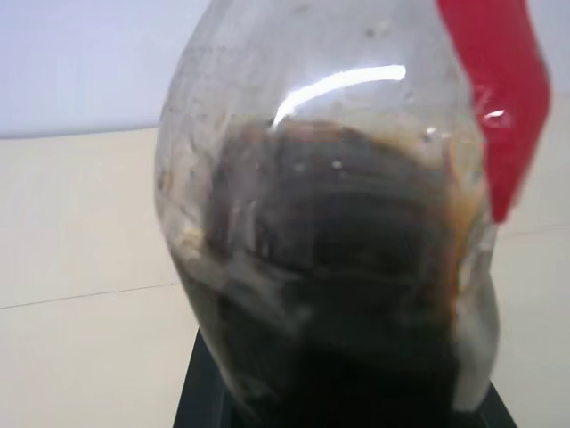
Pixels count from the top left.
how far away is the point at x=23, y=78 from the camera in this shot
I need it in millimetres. 479 millimetres.
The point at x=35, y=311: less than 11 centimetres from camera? No.
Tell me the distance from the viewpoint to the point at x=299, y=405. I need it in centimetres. 9 centimetres.
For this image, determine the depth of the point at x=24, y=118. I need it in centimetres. 51 centimetres.
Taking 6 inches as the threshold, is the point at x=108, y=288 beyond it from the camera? Yes.
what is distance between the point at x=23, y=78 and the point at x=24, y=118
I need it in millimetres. 58 millimetres.
